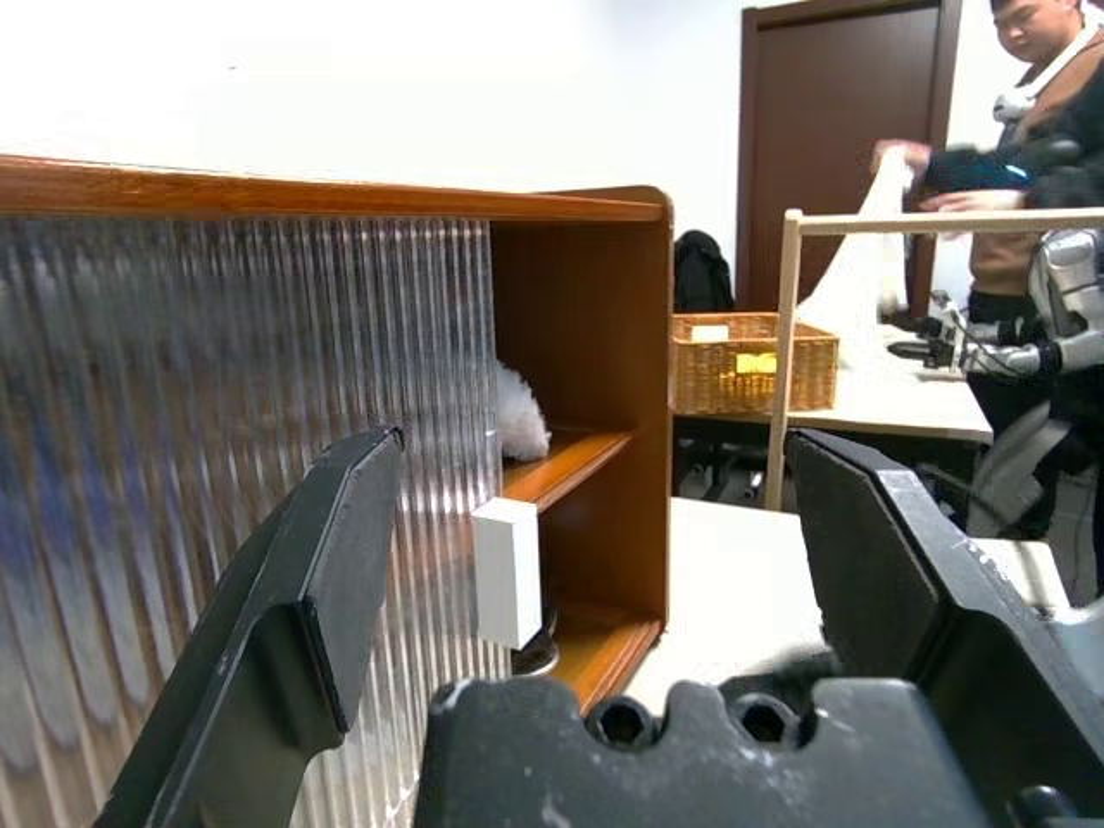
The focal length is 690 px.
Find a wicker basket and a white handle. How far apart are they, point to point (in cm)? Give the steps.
Wicker basket: at (752, 361), depth: about 105.8 cm
White handle: at (506, 568), depth: about 33.3 cm
Gap in the image plane: about 36.8 cm
Depth gap = 105.8 - 33.3 = 72.5 cm
Distance = sqrt(gap in the image plane^2 + depth gap^2) = sqrt(36.8^2 + 72.5^2) = 81.3 cm
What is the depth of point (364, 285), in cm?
25.2
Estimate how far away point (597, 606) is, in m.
0.60
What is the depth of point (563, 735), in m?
0.06
